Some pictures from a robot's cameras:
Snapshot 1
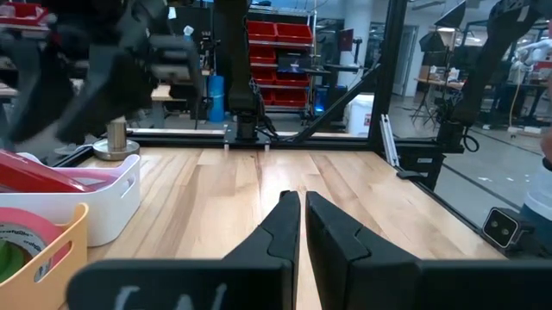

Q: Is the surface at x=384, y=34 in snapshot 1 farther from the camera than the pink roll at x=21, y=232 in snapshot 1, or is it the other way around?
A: the surface at x=384, y=34 in snapshot 1
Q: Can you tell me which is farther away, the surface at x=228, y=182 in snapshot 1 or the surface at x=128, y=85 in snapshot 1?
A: the surface at x=228, y=182 in snapshot 1
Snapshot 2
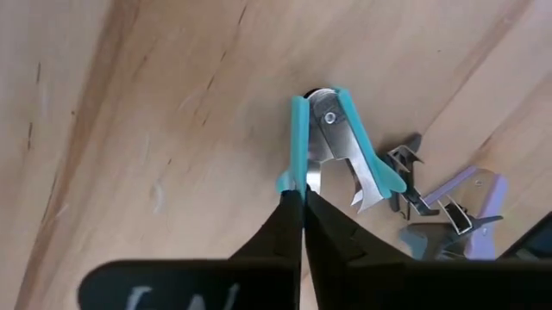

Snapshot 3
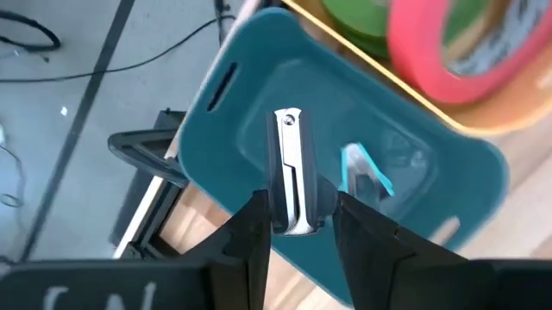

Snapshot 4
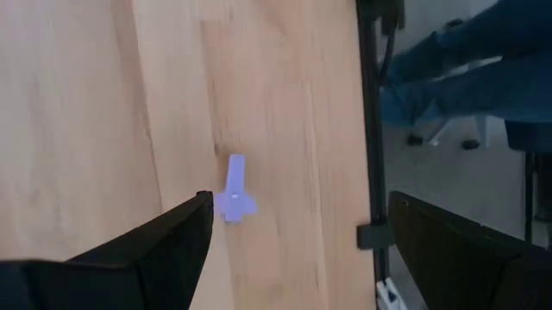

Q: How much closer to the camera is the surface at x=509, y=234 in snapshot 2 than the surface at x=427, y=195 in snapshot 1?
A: 12.2 inches
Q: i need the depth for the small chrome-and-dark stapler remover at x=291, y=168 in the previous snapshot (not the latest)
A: 4.3 inches
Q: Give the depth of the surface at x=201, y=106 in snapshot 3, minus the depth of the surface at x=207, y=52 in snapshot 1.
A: -143.6 inches
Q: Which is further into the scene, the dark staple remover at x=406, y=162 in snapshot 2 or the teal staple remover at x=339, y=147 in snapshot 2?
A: the dark staple remover
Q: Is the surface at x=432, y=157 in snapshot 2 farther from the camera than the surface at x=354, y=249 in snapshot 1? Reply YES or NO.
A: YES
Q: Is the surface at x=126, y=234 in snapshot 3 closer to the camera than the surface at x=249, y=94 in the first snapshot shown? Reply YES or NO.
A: YES
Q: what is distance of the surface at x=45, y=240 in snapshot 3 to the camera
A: 61.5 inches
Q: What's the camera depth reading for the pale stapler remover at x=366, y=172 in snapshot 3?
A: 9.8 inches
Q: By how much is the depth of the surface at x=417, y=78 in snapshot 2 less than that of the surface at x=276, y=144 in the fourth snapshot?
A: 5.0 inches
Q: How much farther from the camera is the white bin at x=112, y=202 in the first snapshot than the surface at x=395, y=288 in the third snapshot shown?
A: 11.8 inches
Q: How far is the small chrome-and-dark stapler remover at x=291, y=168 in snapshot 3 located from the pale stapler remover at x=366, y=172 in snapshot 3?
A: 6.2 inches
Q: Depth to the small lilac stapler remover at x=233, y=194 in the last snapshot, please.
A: 8.2 inches
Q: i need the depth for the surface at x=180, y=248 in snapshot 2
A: 5.0 inches
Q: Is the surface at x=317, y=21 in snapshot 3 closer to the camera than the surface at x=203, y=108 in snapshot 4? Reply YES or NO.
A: YES
